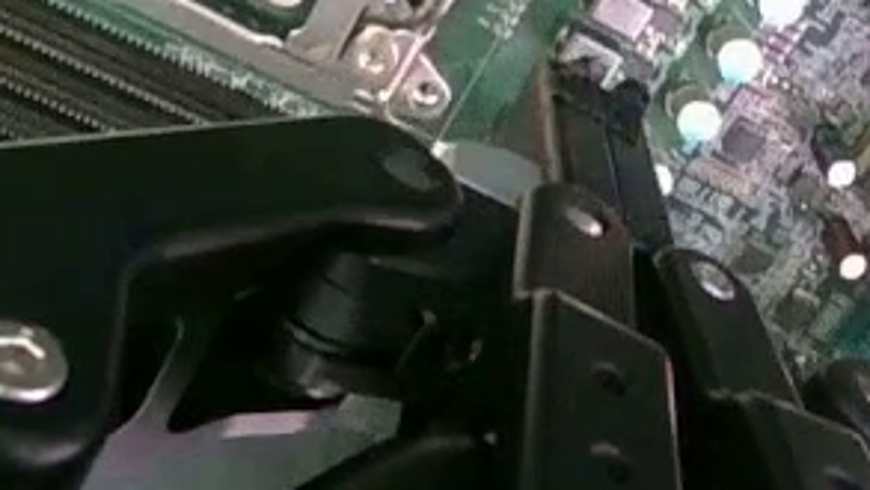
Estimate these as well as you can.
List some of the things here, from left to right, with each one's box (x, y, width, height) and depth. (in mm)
silver cylindrical capacitor: [665, 86, 60, 65], 214 mm
silver cylindrical capacitor: [710, 24, 56, 62], 208 mm
silver cylindrical capacitor: [808, 122, 53, 68], 214 mm

